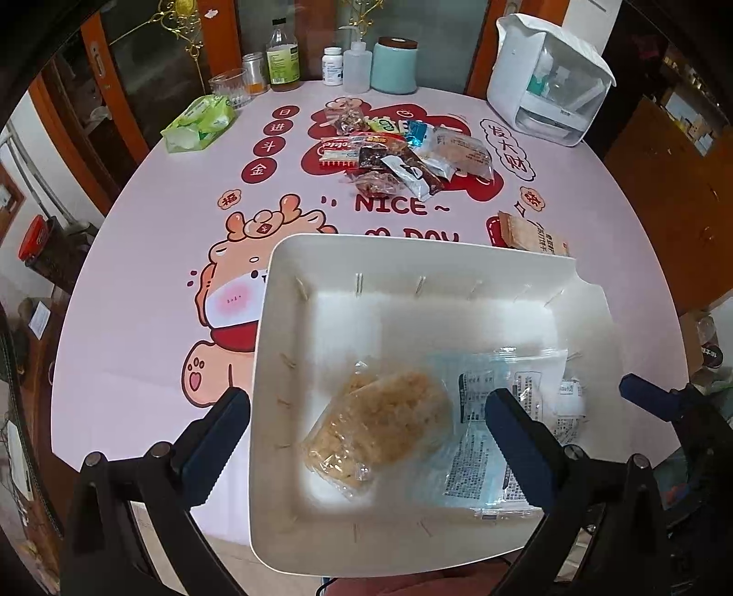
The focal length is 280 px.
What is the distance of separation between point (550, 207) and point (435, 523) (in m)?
0.473

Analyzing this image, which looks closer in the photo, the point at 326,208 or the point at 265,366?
the point at 265,366

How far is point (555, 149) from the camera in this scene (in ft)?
1.550

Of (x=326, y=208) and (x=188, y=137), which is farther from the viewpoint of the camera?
(x=188, y=137)

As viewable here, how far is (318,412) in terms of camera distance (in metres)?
0.237

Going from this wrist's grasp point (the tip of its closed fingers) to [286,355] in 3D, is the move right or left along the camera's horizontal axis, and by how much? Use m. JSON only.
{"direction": "left", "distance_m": 0.065}

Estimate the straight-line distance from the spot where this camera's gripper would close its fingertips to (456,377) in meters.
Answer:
0.114

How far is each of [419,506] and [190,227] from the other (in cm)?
41.7

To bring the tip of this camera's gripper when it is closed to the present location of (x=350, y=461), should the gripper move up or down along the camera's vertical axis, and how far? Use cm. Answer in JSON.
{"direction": "down", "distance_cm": 7.3}

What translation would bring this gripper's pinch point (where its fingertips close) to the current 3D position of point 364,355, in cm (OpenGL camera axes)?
(0.0, -0.7, -13.0)

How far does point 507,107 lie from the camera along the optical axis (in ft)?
1.452

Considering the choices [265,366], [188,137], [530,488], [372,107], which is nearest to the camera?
[530,488]

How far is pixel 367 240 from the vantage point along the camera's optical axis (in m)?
0.214

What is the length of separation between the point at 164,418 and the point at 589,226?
0.683m

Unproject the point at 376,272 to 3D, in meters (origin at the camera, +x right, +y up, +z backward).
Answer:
(0.011, 0.034, -0.251)

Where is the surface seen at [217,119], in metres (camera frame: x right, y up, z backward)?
(-0.282, 0.366, -0.395)

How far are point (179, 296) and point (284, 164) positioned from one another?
0.241 metres

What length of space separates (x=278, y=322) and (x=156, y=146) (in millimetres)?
565

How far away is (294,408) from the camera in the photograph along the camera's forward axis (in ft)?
0.762

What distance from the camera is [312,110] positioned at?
443 millimetres

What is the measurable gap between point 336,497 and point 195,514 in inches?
5.78

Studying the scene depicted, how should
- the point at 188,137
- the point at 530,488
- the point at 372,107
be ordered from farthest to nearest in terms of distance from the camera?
the point at 372,107
the point at 188,137
the point at 530,488

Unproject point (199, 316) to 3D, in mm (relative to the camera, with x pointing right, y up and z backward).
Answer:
(-178, -6, -266)

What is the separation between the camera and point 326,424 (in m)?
0.192

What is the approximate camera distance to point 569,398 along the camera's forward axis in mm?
196

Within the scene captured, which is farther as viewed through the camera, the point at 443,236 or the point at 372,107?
the point at 372,107

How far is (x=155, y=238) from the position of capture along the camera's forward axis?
0.306 metres
